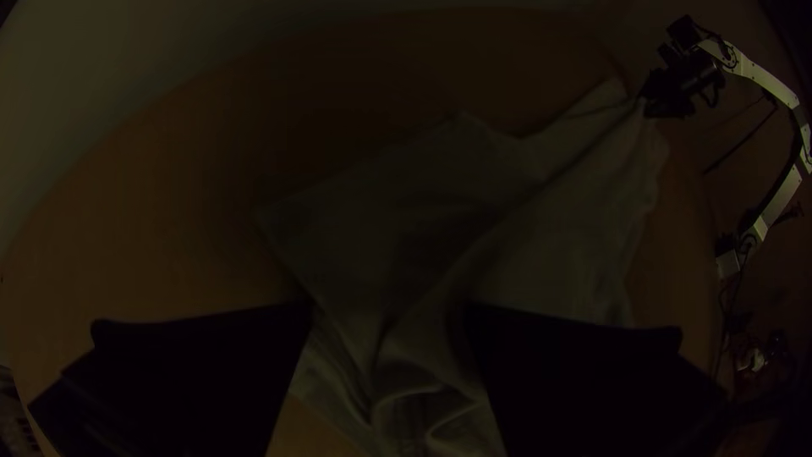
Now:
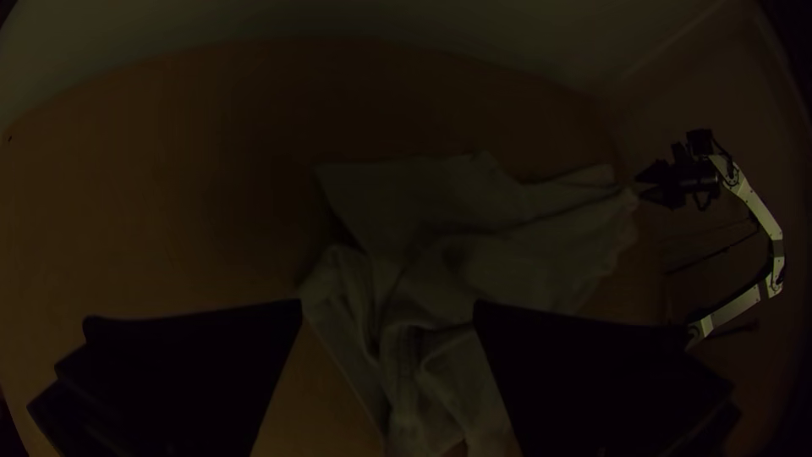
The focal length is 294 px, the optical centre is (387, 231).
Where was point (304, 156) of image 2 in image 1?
[243, 205]
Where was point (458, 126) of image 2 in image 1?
[425, 93]
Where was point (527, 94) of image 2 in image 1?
[500, 29]
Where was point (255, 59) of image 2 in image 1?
[174, 114]
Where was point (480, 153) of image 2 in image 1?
[461, 116]
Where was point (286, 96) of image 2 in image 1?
[211, 141]
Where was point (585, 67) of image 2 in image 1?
out of view
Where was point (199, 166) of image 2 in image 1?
[145, 258]
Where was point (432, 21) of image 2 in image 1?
out of view
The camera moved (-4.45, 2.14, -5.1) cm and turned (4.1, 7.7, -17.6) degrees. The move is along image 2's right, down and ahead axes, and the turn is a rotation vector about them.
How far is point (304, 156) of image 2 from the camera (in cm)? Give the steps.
In image 1: (243, 205)
Lens distortion: too large to triangulate
Depth ≈ 21.2 cm
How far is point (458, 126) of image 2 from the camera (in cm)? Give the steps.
In image 1: (425, 93)
Lens distortion: too large to triangulate
Depth ≈ 30.6 cm
